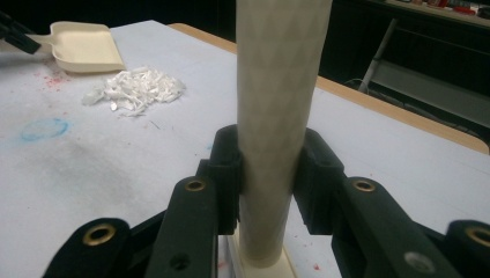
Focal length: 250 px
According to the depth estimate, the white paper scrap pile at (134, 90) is 38 cm from the camera.
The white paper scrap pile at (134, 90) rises 2 cm from the tabletop.
